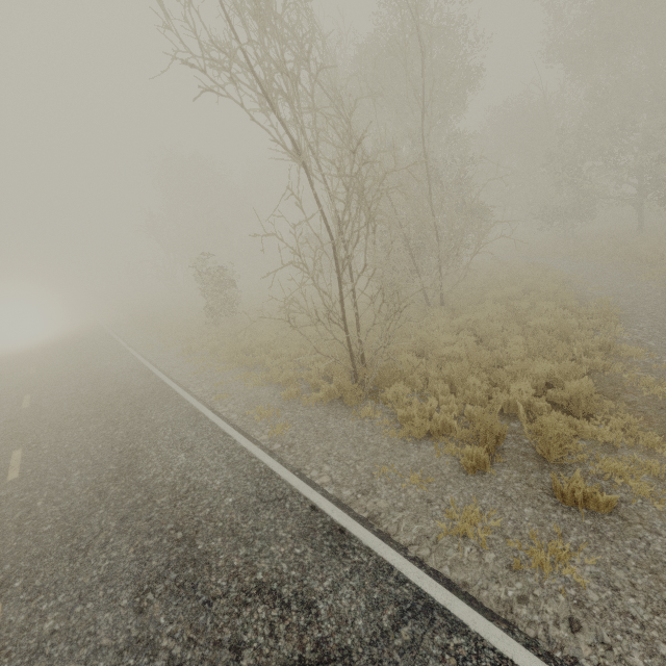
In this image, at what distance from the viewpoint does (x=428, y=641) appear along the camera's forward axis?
300cm

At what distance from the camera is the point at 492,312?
11492 mm

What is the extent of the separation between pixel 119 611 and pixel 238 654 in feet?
5.17

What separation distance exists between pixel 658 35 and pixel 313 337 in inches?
1033

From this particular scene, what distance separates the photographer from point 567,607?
3227 millimetres

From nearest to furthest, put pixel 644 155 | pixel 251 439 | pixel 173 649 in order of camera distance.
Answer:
pixel 173 649
pixel 251 439
pixel 644 155

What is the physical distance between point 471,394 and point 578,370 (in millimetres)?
2203

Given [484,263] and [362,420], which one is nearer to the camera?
[362,420]

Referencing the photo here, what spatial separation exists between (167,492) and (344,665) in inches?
150

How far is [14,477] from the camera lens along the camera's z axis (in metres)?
6.61

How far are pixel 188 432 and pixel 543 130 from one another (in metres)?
28.0

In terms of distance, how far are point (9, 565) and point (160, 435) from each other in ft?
9.88

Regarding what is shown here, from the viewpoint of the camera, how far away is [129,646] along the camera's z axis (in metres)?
3.30

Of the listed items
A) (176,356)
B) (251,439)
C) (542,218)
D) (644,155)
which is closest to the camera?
(251,439)

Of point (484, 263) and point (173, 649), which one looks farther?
point (484, 263)

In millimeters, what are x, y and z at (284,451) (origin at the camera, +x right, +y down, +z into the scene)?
(-921, 2249, 6340)

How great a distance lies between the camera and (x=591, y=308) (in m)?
11.2

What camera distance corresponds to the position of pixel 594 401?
654 cm

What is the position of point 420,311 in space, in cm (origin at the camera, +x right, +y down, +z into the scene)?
(364, -88, 1380)

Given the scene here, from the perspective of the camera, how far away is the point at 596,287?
527 inches

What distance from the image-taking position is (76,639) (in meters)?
3.45

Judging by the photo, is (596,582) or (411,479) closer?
(596,582)

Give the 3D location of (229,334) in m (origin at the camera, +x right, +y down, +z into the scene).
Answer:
(-4.97, 0.07, 15.99)
